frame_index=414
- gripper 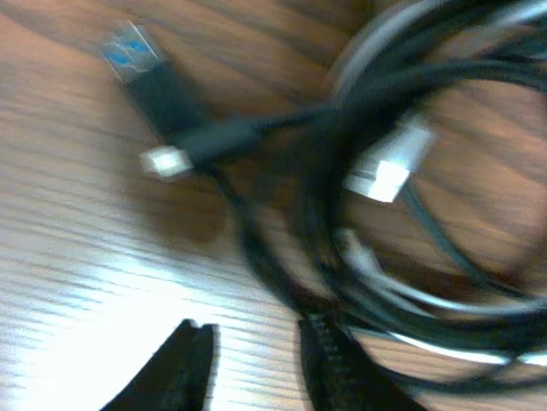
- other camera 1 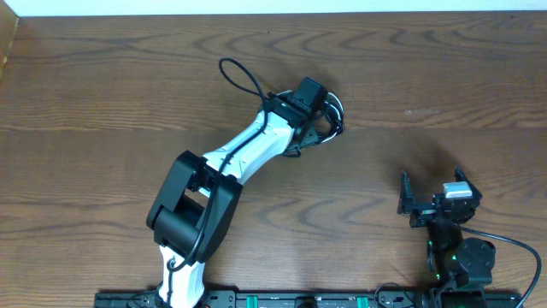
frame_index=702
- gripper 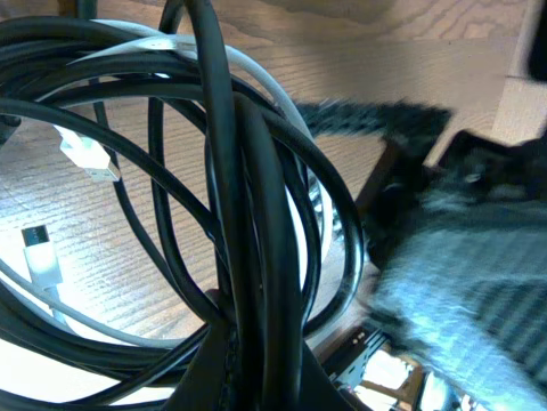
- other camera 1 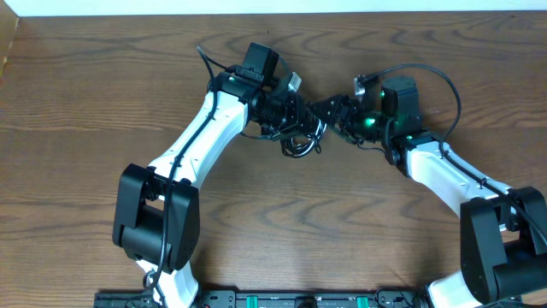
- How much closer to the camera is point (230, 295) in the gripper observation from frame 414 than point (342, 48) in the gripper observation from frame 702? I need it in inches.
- 7.3 inches
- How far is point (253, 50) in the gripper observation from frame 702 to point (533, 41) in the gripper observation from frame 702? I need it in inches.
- 6.3 inches
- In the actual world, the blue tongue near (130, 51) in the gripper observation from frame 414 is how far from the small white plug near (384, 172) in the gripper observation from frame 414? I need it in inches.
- 3.2 inches
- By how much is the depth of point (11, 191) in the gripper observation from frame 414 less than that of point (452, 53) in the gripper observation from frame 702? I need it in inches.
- 15.3 inches
